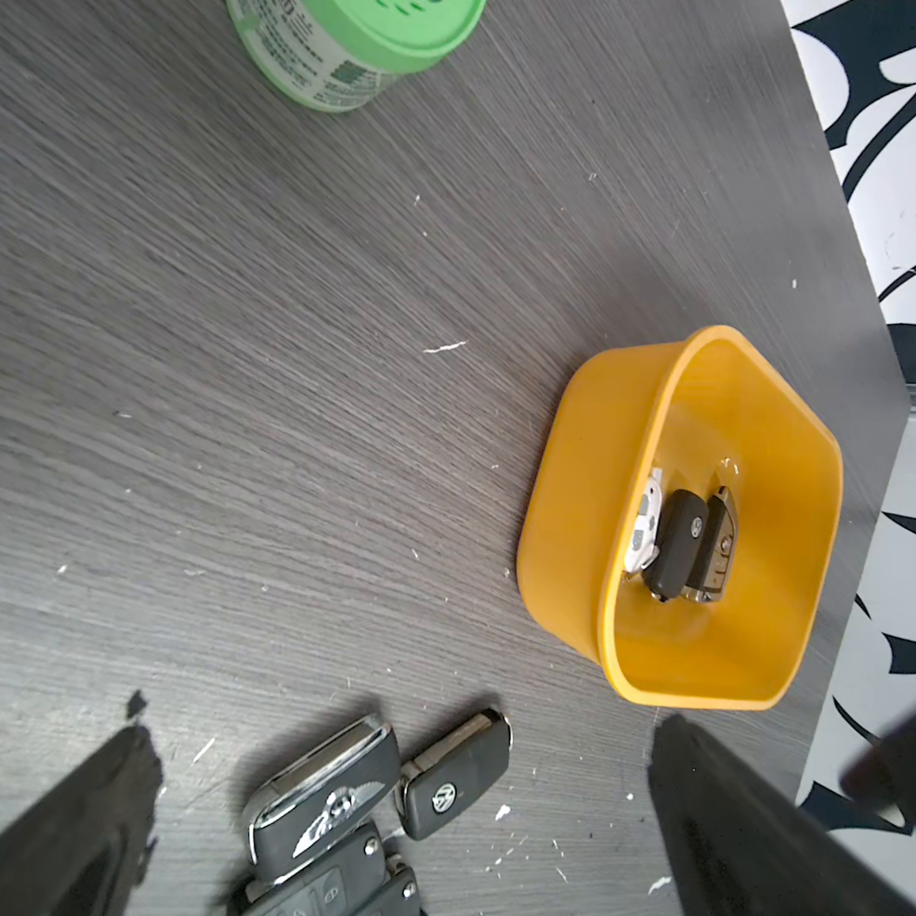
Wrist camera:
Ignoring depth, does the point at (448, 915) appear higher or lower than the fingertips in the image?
Lower.
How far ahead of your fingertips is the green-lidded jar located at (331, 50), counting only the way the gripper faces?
About 12.0 cm.
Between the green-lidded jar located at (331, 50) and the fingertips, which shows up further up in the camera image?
The green-lidded jar located at (331, 50).
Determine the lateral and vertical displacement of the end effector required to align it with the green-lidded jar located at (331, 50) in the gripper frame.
Left by 1.9 cm, then up by 11.7 cm.
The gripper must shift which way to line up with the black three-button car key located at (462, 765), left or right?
Right.
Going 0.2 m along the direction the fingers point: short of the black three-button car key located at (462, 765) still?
No.
